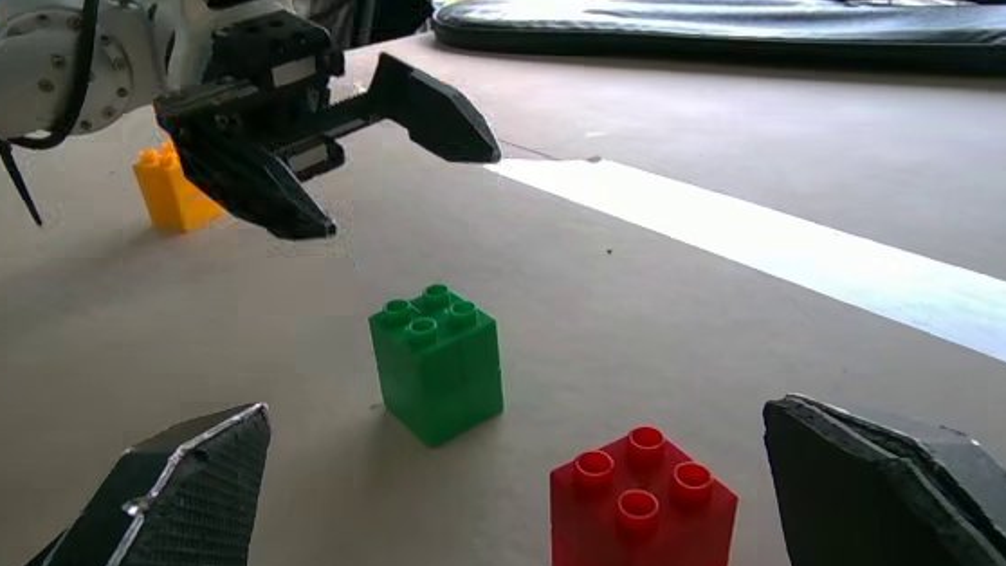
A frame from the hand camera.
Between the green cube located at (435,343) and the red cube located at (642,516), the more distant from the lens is the green cube.
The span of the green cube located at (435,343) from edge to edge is 4.2 centimetres.
